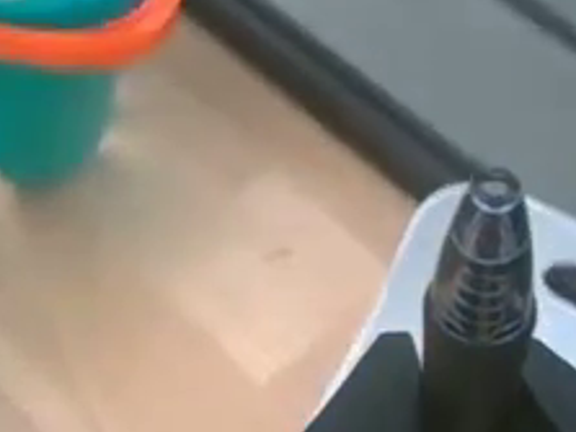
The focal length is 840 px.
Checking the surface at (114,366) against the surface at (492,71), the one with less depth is the surface at (114,366).
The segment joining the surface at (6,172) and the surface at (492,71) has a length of 1.397m.
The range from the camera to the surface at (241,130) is 0.348m.
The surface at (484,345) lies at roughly 0.083m from the camera.
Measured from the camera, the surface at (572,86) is 1.588m away.
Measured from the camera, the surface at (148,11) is 0.256m away.
